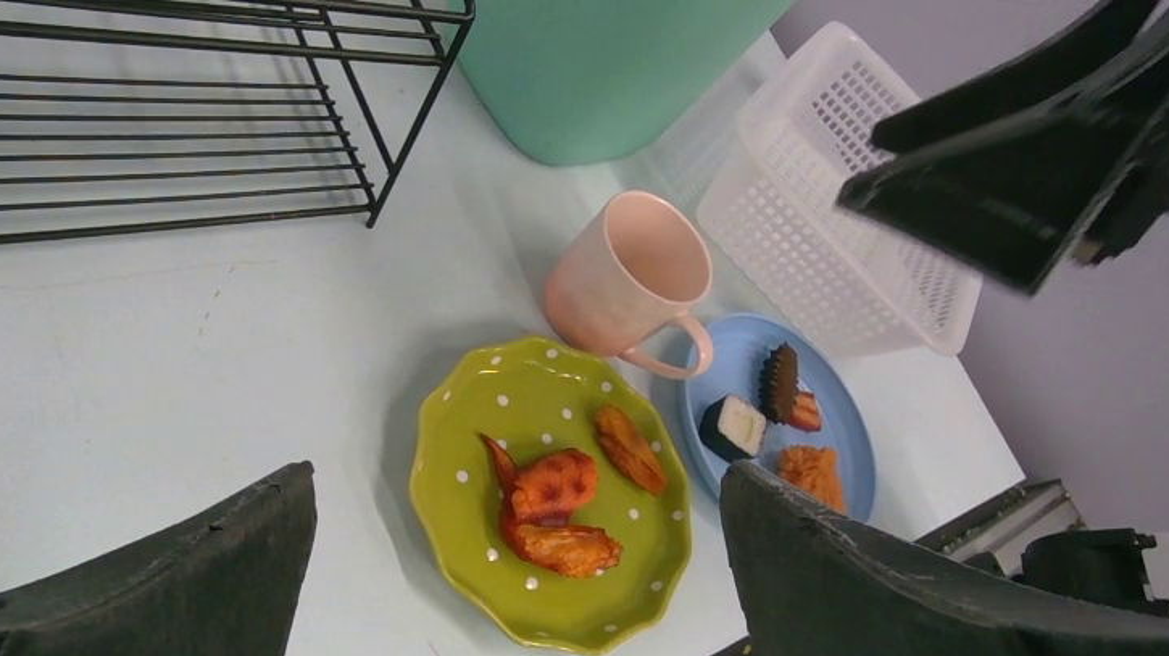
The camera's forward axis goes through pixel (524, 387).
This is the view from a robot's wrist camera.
Query: Determine the 3D coordinates of the pink cup in the camera frame, defined as x right, y up, z backward, and express them in inches.
Result: [2.1, 1.8, -18.0]
